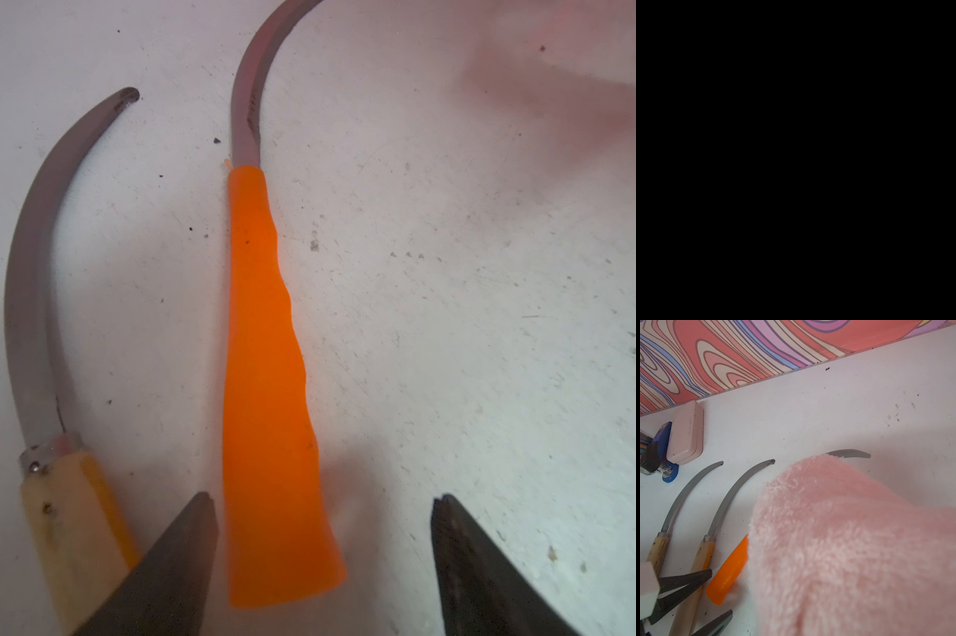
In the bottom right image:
What distance separates the surface at 820,387 from the surface at 730,606? Measure in m. Just the number.
=> 0.392
What distance separates the surface at 685,522 from the surface at 655,384? Measure in m. Just the number.
=> 0.442
What distance separates the surface at 682,378 from the surface at 732,492? Measure in m. Just the number.
=> 0.397
Quick one: depth of the surface at 682,378? Measure in m. Just the number.
=> 0.530
How far is the surface at 685,522 from where the picture was taken? Measure in m. Just the number.
=> 0.359
In this picture, how far from the camera is the surface at 655,384? Measure in m. Just the number.
=> 0.559
0.6 metres — is the surface at 820,387 closer than that to the camera?
=> Yes
